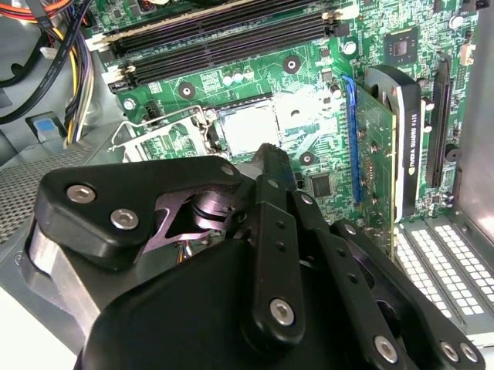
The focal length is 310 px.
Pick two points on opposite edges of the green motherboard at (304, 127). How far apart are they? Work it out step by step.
Actual span ≈ 26.2 cm
Endpoints: (120, 127), (461, 127)
Apparent span = 461 - 120 = 341 px
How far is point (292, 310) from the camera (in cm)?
6.6
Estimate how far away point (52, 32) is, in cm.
18.4
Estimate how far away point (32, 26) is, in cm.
20.1
